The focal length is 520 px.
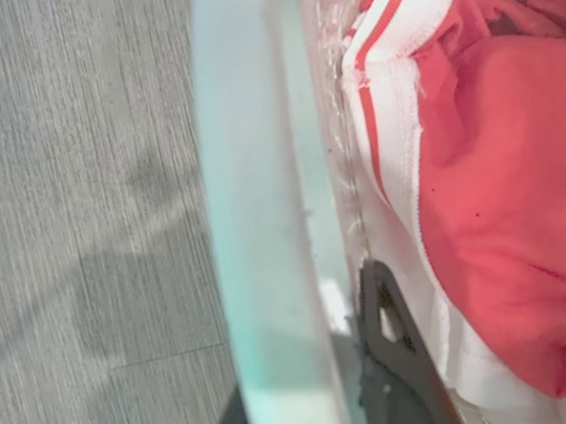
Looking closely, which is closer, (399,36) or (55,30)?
(399,36)

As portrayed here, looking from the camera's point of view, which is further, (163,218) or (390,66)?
(163,218)

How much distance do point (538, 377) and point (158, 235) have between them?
166mm

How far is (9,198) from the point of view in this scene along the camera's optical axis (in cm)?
24.5

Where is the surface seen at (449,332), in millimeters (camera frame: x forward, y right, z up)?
(155, 52, -38)

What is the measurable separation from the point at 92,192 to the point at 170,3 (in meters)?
0.091

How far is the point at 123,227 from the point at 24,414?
9.7 cm

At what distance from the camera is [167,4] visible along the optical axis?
9.40 inches

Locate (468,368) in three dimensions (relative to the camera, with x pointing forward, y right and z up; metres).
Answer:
(0.158, 0.059, -0.051)

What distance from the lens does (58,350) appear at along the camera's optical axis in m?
0.245

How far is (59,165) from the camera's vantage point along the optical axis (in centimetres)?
24.2

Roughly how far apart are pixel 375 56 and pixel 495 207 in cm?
5.9

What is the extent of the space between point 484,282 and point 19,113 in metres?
0.210

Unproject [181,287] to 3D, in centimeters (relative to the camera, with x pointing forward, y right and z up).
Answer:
(24.0, -4.5, -3.4)

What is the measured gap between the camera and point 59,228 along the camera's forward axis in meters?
0.243

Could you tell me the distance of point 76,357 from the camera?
244 millimetres

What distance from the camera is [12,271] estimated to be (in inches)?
9.67

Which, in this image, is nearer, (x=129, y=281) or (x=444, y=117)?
(x=444, y=117)

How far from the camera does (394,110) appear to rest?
147mm

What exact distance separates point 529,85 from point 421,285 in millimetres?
70

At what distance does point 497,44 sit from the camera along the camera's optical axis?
0.151 m
